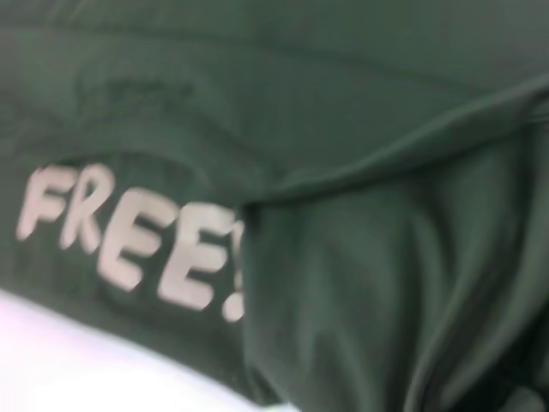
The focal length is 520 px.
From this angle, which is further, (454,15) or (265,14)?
(265,14)

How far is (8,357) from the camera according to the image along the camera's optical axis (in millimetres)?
308

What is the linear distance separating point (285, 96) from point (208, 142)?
49mm

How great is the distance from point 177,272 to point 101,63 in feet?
0.495

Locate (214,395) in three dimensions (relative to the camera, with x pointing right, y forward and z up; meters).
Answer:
(-0.032, 0.252, -0.091)

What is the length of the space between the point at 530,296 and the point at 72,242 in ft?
0.800

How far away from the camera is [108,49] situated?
1.102 ft

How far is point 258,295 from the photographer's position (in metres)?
0.250

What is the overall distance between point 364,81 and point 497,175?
0.079 metres

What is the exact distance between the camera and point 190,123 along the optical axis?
29.4 centimetres

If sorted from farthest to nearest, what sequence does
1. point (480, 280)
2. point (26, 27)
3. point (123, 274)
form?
point (26, 27) > point (123, 274) > point (480, 280)

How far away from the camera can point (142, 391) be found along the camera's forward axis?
267mm

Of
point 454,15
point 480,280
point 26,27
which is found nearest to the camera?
point 480,280

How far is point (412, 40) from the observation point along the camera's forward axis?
25.7 cm

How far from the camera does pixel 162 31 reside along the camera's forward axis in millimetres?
324

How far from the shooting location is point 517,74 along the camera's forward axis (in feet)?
0.764

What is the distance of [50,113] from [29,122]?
0.058 ft

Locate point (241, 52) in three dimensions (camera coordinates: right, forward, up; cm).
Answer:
(-2.2, 29.6, 8.8)

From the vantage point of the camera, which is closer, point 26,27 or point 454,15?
point 454,15

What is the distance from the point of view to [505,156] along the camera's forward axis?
228mm

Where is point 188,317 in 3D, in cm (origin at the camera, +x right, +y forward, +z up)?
(-4.7, 26.7, -5.7)

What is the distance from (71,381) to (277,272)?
0.134 metres

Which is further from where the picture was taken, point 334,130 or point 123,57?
point 123,57
